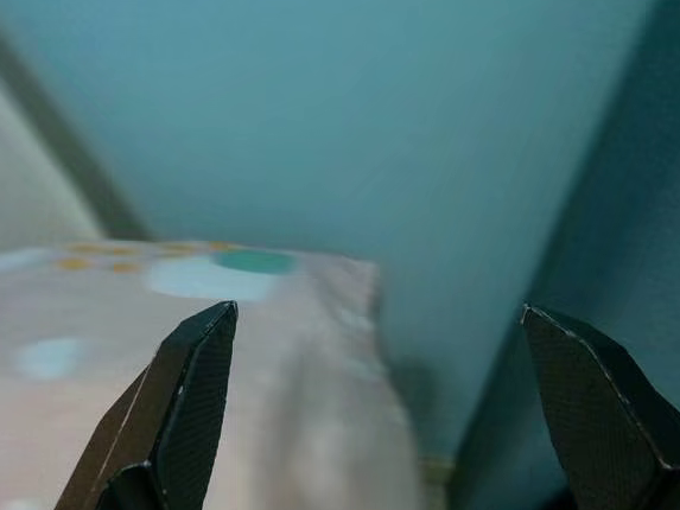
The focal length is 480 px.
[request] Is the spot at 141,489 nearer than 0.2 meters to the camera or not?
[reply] yes
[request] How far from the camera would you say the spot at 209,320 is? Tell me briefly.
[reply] About 0.097 meters.
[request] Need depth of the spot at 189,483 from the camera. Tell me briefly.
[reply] It's 0.079 meters away.
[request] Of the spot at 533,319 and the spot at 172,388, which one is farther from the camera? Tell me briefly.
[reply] That would be the spot at 533,319.
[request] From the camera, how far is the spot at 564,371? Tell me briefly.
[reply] 0.095 meters or so.
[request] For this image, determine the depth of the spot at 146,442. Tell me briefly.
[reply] 0.070 meters, roughly.
